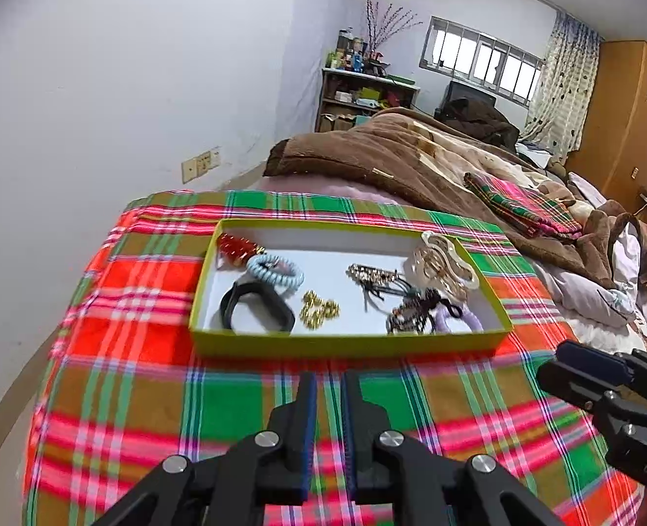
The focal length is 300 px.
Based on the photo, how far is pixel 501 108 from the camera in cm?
202.3

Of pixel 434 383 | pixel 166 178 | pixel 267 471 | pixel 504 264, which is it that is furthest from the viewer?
pixel 166 178

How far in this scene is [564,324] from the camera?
0.300 meters

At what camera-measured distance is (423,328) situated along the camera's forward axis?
0.240 metres

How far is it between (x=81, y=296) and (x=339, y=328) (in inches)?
10.15

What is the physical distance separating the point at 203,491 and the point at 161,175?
1.120 m

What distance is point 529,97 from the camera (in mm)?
1883

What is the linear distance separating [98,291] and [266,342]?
0.625 feet

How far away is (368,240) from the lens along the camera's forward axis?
33.8 cm

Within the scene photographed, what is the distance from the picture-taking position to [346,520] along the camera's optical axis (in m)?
0.129

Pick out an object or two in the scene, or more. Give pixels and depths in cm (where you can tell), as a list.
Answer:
- yellow-green tray (346, 343): 20.9 cm
- shelf (361, 98): 211.5 cm
- gold chain (319, 308)
- black band (257, 308)
- purple coil tie (458, 318)
- brown blanket (380, 157): 59.0 cm

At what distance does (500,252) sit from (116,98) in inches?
39.73

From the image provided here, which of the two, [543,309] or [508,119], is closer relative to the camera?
[543,309]

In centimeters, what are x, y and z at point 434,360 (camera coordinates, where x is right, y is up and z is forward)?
(9.6, -8.1, 23.5)

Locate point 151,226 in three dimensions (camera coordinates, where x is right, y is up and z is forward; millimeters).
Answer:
(-212, 51, 329)

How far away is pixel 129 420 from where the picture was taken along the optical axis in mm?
153

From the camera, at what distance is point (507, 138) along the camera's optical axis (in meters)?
1.945

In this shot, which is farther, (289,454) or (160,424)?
(160,424)
